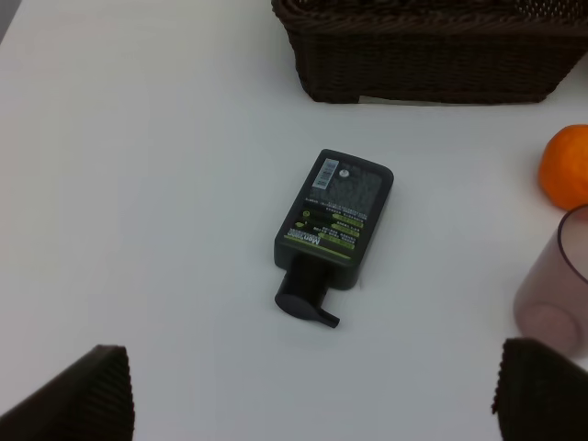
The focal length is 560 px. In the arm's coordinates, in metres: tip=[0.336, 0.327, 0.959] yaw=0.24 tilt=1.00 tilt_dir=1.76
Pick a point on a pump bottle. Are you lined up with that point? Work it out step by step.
Pump bottle: pixel (335, 220)
Going straight down, the gripper lands: below the image
Gap right in the image ≈ 0.041 m
Gap up in the image ≈ 0.191 m
Image right, in the arm's axes = (cos(yaw), sin(yaw)) = (cos(0.24), sin(0.24)) = (0.971, 0.238)
Image up, in the arm's axes = (-sin(yaw), cos(yaw)) = (-0.238, 0.971)
Move = gap right × image right + gap up × image up = 0.041 × (0.971, 0.238) + 0.191 × (-0.238, 0.971) = (-0.006, 0.195) m
Goal = tip + move = (0.336, 0.327) + (-0.006, 0.195) = (0.330, 0.522) m
Distance to move = √((-0.006)² + 0.195²) = 0.195 m
Lined up (within 0.02 m)? 0.195 ≥ 0.02, so no
